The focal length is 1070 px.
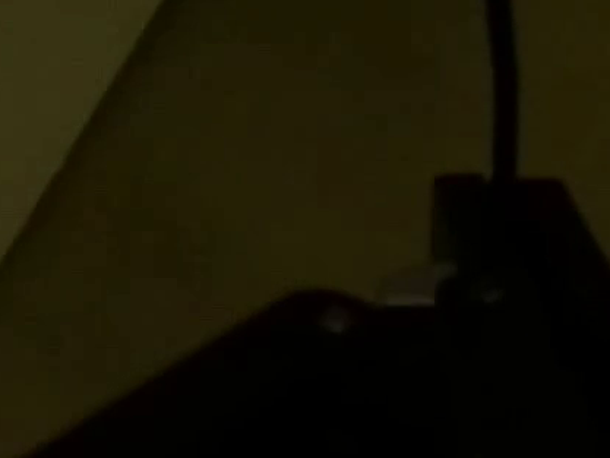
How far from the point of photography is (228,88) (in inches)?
7.51

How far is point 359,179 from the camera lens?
200 millimetres

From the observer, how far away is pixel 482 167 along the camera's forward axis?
199 millimetres

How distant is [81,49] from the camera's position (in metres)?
0.19

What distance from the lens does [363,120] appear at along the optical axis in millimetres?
194

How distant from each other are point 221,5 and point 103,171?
39 millimetres

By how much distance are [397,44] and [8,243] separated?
8.2 cm

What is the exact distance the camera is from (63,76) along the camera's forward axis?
0.19m

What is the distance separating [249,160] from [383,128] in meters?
0.03

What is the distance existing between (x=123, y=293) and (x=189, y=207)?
0.02 m

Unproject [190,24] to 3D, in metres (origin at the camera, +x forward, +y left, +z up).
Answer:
(0.185, 0.020, 0.036)

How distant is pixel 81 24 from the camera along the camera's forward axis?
0.604 feet

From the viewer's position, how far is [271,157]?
7.78 inches

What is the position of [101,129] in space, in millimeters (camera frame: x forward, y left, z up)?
(194, 37, 18)

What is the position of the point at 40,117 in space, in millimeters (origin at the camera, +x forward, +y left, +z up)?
(192, 47, 20)

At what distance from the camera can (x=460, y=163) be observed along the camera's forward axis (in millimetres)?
199
